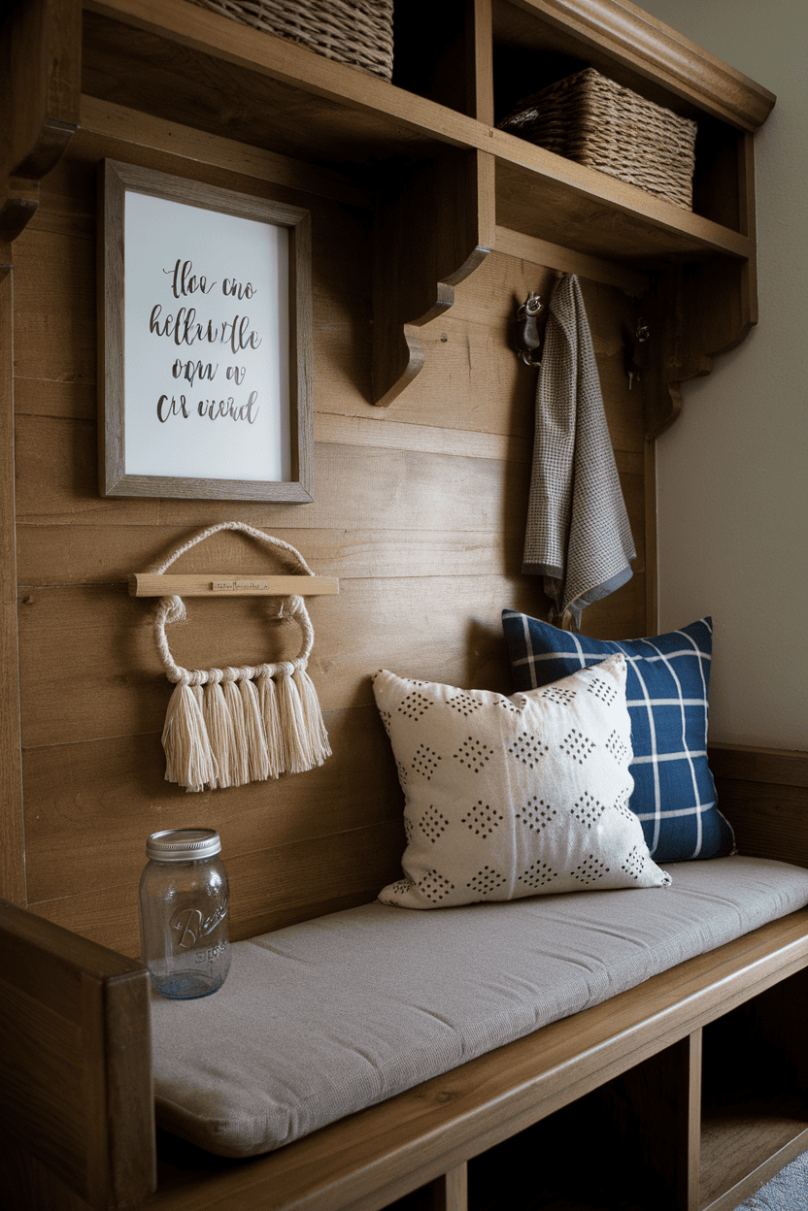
checking depth order, the white patterned pillow at column 514, row 790 or the hanging dish towel at column 573, row 473 nearer the camera?
Answer:
white patterned pillow
checking depth order, the wooden dowel rod at column 229, row 586 or the blue plaid pillow at column 653, row 723 nearer the camera?
Answer:
wooden dowel rod
Calculate the distance from the wooden dowel rod at column 229, row 586 to the white patterned pillow at column 514, row 790. (in m)
Answer:
0.49
how far away is the wicker basket at column 611, row 133 from the camera in this shot
(in m)
Answer:
2.16
Along its longest axis, how long is the wooden dowel rod at column 229, row 586? (in m)
Answer:
0.28
Would the hanging dish towel at column 573, row 473 make it through a 0.25m-wide passage?
Answer:
Yes
Work out how long the hanging dish towel at column 573, row 473 is. (in m)
Answer:
0.58
how long the macrame rope cord at column 240, row 699 in real life
(in m)
Answer:
0.35
